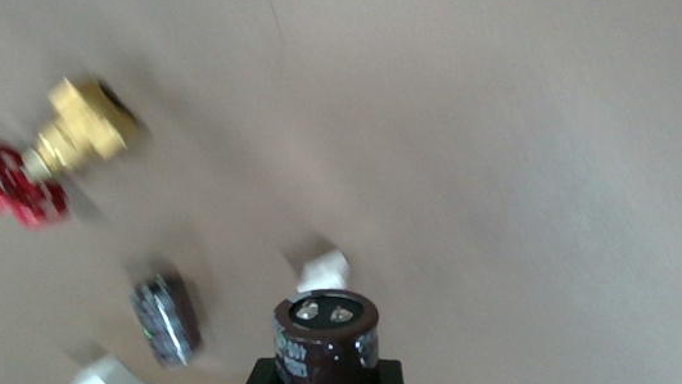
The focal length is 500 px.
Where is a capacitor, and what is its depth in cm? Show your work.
Location: (162, 301)
Edges: (151, 277), (186, 364)
Span in pixels = sqrt((186 - 151)^2 + (364 - 277)^2) = 94 px
True span ≈ 5.6 cm
Depth = focal length * true span / span in pixels = 500 * 5.6 / 94 = 29.8 cm
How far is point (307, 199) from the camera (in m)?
0.280
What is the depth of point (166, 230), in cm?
29.1
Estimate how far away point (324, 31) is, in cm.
24.1
